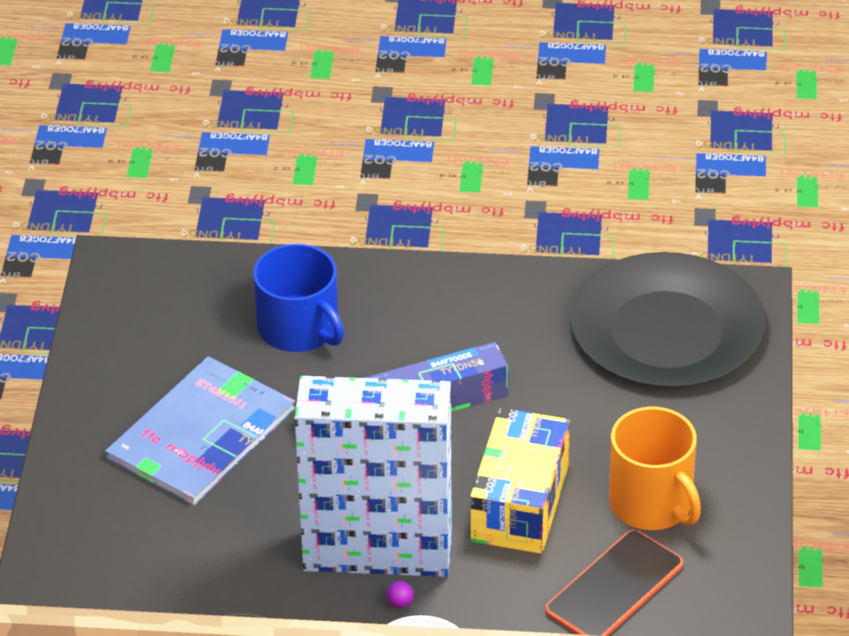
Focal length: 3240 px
Seen from the camera, the mug at [297, 298] lies at a depth of 3.43 m.
The real-world distance between the ball at [400, 595] and the box at [375, 475] is approximately 0.13 m.
The ball at [400, 595] lies at roughly 3.20 m from the camera.
From the phone at [614, 585] to the surface at [735, 324] it is 0.40 m.
The distance between the lens and the phone at [614, 585] is 3.23 m.
The estimated depth of the box at [375, 475] from the camera is 3.15 m.
Between the surface at [346, 528] and the surface at [747, 23], the distance is 1.89 m.
